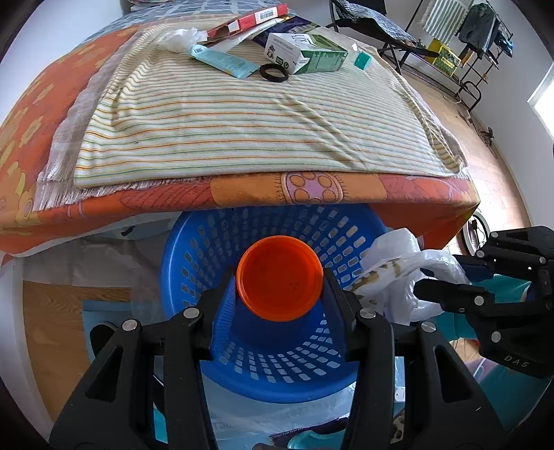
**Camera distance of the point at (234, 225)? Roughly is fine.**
About 12 in from the camera.

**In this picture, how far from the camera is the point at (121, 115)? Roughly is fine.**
6 in from the camera.

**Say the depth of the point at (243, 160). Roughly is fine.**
Somewhere near 6 in.

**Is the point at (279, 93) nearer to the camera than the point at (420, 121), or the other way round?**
The point at (279, 93), by the look of it.

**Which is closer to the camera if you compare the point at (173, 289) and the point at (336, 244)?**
The point at (173, 289) is nearer.

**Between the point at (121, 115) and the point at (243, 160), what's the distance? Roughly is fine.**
approx 6 in

